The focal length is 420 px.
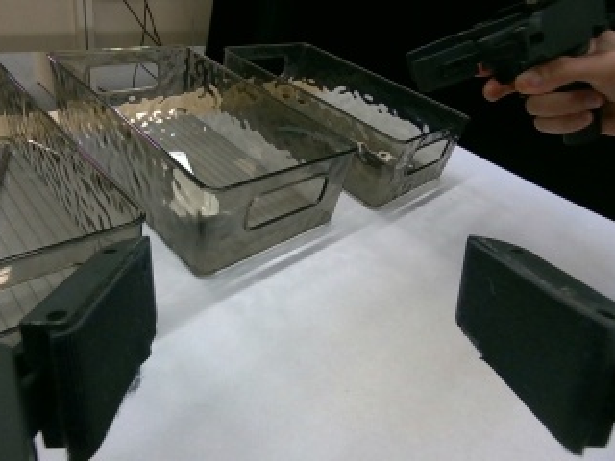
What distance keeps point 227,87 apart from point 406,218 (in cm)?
23.2

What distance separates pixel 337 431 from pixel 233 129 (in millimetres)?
330

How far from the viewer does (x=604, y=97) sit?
0.310 m

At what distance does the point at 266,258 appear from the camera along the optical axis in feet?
1.078

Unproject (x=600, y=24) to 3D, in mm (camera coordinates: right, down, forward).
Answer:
(186, -132, 280)

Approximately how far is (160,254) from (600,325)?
0.919 ft

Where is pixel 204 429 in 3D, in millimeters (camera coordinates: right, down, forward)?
(-54, 103, 212)

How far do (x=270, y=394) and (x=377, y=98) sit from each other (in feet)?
1.389

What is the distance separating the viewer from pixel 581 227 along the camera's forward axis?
1.661ft

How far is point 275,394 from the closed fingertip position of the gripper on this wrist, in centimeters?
15.3

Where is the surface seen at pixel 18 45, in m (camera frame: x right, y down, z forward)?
(-0.946, -0.608, 1.284)

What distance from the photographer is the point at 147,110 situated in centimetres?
46.3

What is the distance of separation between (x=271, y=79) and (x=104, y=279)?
0.424 m

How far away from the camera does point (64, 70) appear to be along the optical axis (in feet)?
1.143

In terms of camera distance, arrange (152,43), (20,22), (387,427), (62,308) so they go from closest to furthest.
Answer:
(62,308), (387,427), (20,22), (152,43)

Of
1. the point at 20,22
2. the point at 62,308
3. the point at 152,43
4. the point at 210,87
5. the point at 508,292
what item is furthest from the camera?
the point at 152,43

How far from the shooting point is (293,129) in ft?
1.289

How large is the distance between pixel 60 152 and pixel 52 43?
4.631 ft

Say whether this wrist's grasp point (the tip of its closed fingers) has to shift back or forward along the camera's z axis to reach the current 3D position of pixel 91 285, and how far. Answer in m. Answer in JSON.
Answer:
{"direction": "back", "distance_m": 0.044}

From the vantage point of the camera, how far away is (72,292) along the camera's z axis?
67 mm

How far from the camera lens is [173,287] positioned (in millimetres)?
281

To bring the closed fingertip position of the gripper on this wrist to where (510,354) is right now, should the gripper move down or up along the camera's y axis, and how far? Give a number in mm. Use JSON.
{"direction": "down", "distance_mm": 18}

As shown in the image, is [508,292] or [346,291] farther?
[346,291]

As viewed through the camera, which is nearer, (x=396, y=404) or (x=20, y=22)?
(x=396, y=404)

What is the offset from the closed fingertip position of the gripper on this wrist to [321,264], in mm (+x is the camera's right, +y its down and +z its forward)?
(10, 20, 227)

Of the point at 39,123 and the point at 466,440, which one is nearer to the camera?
the point at 466,440

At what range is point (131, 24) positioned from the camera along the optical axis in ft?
4.975
